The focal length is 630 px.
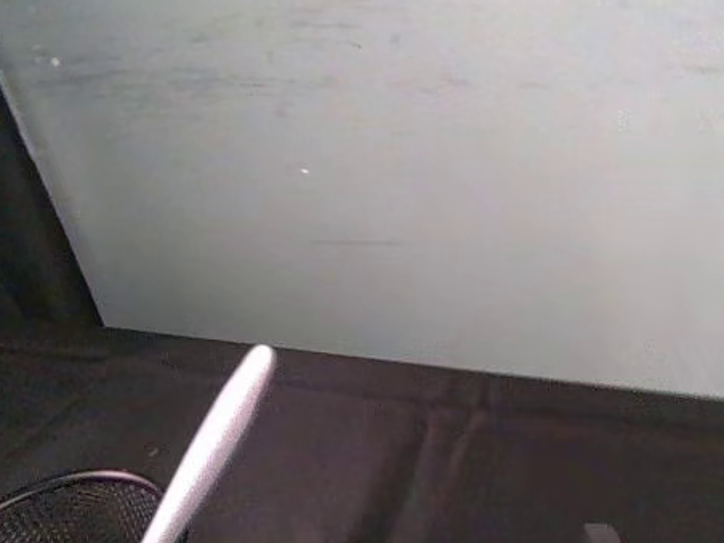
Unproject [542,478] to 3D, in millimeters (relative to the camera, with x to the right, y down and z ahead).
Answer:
(99, 114, 335)

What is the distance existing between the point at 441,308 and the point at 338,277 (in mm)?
140

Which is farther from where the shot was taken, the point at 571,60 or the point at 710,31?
the point at 571,60

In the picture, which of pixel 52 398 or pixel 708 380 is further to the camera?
pixel 708 380

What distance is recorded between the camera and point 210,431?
0.551 feet

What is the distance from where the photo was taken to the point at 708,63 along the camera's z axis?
556 mm

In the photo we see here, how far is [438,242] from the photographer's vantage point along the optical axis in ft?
2.449

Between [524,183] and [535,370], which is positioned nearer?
[524,183]

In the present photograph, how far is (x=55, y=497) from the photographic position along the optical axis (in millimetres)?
244

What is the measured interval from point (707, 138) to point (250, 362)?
1.868 ft

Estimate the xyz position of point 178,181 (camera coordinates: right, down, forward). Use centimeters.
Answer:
(-23.8, -11.6, 85.4)

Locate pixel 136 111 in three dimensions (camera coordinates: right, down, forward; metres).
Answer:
(-0.280, -0.199, 0.826)

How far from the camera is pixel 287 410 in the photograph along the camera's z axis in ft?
1.372

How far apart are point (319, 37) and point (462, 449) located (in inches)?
19.25

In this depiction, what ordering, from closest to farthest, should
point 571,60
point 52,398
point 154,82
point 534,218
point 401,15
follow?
1. point 52,398
2. point 571,60
3. point 401,15
4. point 534,218
5. point 154,82

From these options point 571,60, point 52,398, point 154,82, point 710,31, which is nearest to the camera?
point 52,398

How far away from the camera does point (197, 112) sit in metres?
0.791

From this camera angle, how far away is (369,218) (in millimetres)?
767

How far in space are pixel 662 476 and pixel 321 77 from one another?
54.3 centimetres

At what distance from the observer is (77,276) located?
0.977 meters

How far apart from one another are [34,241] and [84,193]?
3.83 inches

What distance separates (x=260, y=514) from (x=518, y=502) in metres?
0.144

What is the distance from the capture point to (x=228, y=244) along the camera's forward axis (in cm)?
87.0
